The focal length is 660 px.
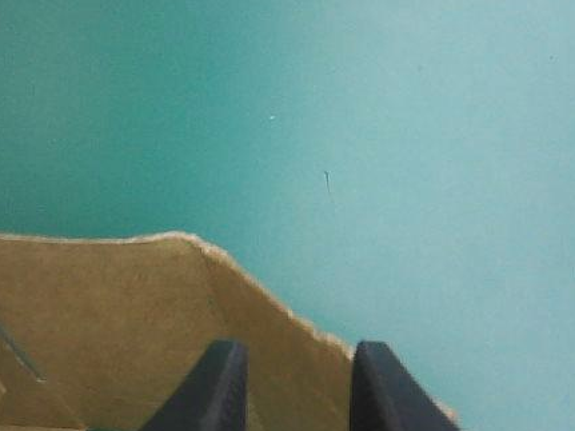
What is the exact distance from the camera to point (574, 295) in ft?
1.172

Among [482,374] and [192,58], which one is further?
[192,58]

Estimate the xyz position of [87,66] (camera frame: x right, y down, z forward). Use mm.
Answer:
(-132, -99, 439)

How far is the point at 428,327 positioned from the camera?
0.362 metres

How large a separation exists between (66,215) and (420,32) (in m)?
0.249

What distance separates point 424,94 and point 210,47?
0.464 ft

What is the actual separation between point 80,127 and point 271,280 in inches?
6.40

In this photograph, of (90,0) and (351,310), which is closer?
(351,310)

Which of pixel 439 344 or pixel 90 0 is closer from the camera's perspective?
pixel 439 344

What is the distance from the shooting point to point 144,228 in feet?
1.316

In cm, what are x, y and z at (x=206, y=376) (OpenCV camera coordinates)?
(-1.2, 2.5, 10.1)

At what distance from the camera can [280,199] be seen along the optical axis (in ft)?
1.294

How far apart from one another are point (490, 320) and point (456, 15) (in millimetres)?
190

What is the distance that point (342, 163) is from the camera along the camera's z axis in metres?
0.396

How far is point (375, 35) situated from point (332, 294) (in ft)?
0.547

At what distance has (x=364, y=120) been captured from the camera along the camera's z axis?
40.2 cm

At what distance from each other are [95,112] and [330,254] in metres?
0.180

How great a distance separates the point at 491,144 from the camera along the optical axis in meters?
0.387

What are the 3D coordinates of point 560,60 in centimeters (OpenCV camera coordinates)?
(16.4, -9.3, 39.6)

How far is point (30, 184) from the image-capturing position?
42.1cm

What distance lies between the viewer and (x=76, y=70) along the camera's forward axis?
43.9cm
